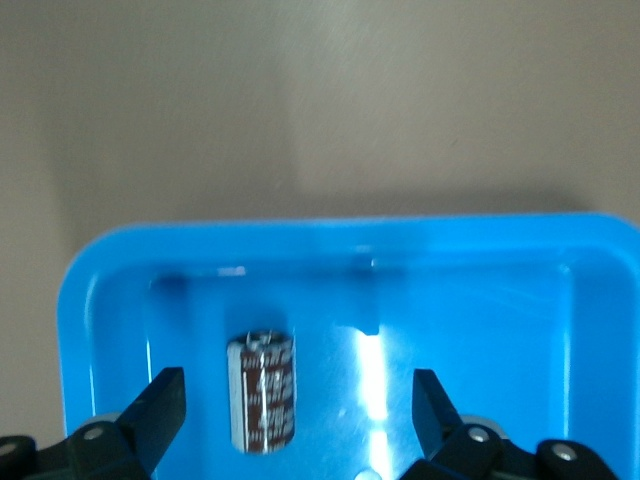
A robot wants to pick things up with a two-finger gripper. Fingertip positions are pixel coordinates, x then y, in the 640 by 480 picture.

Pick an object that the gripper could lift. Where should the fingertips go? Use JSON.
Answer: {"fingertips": [[212, 382], [317, 378]]}

